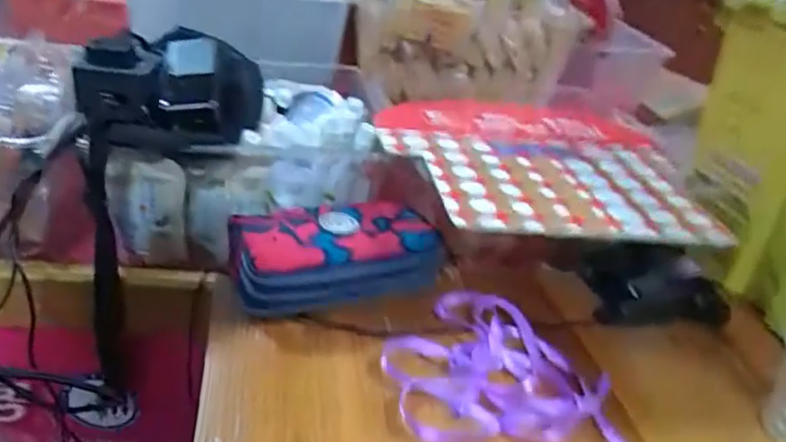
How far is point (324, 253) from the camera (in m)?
0.508
